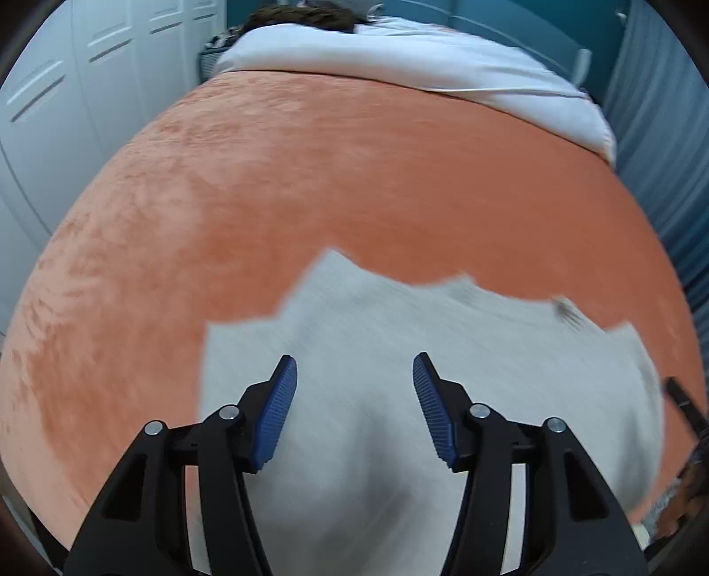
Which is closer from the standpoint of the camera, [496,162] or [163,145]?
[163,145]

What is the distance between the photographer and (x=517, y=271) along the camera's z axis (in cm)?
27.2

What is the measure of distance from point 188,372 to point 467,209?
0.344 meters

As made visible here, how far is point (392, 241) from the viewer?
0.264m

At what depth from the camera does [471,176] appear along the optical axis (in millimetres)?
364

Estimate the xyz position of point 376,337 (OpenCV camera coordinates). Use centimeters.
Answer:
(1.5, 3.4, 18.8)

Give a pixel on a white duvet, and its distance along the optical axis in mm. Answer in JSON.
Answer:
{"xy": [421, 61], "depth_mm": 547}

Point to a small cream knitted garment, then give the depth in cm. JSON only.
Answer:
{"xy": [399, 346], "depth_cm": 18.7}

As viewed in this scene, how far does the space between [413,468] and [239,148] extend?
0.409m

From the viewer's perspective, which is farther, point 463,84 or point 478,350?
point 463,84

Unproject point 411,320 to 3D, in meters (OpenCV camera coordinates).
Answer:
(0.042, 0.024, 0.199)

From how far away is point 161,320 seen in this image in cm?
18.3

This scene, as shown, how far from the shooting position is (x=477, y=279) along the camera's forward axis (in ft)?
0.838

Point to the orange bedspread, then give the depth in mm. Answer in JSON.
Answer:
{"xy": [310, 176], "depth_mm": 303}

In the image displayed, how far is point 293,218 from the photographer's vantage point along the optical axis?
0.859 ft

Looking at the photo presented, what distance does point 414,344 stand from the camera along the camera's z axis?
18.9cm

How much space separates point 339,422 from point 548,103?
3.960 ft

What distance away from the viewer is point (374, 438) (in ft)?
0.495

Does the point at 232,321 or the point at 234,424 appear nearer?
the point at 234,424

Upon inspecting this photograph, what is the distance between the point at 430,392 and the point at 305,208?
23.0 centimetres
